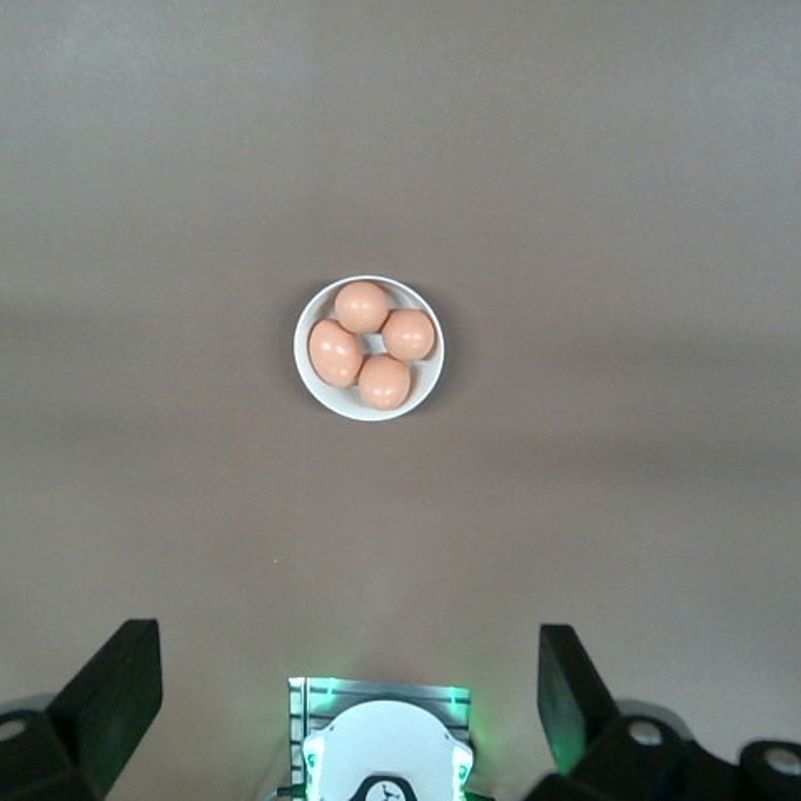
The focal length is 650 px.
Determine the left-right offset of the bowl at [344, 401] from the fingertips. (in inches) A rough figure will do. Left: 1 inch.
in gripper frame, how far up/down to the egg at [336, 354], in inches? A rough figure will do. It's 2 inches up.
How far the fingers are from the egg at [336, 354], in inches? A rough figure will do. 14 inches.
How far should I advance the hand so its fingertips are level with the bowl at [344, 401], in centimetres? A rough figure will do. 37 centimetres.
